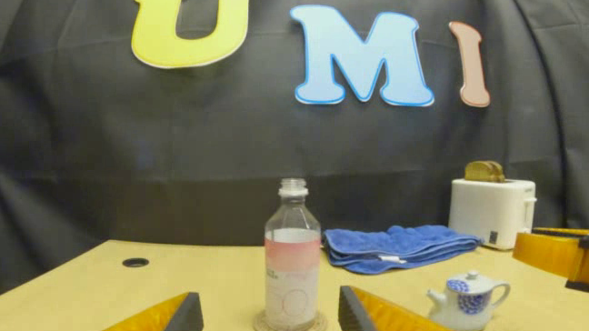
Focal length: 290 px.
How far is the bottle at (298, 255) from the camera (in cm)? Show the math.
True span ≈ 6.1 cm
Endpoints: (265, 255), (319, 255)
Span in the image = 319 - 265 = 54 px
Depth = focal length · true span / span in the image = 290 · 6.1 / 54 = 32.8 cm
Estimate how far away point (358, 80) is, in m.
0.650
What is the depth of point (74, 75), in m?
0.658
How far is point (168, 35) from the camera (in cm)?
65.7
